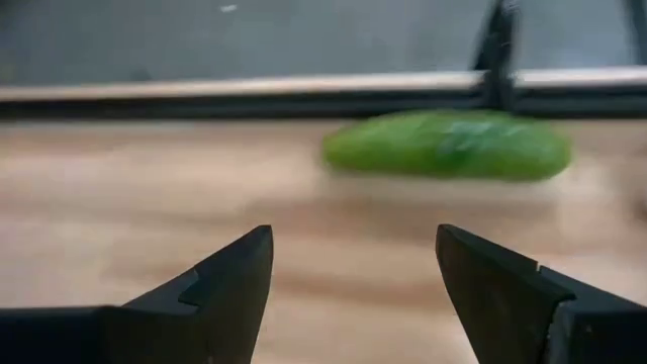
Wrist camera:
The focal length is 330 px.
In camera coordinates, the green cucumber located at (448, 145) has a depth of 20.6 centimetres.
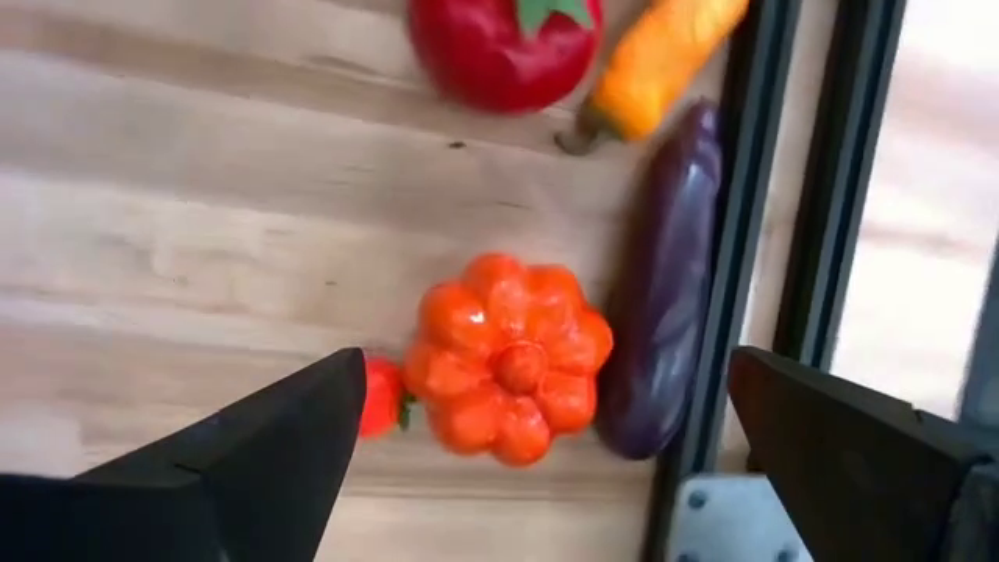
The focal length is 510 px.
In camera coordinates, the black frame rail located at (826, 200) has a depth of 24.5 centimetres.
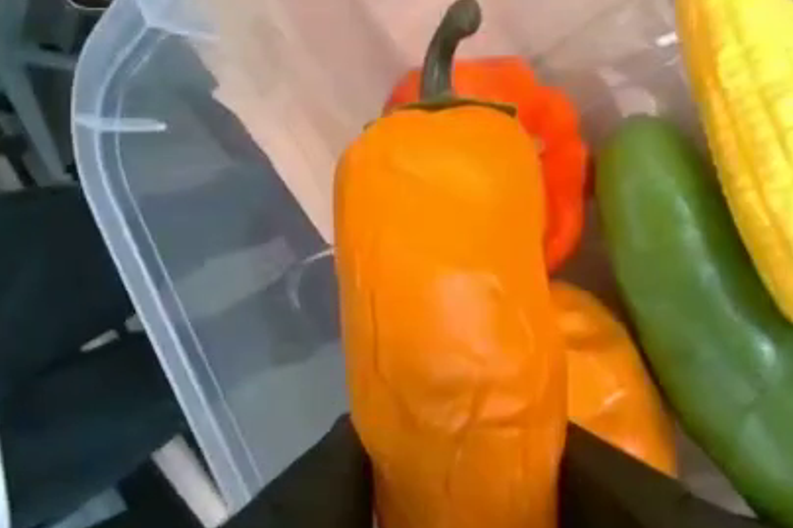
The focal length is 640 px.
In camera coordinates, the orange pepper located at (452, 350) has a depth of 8.2 centimetres.
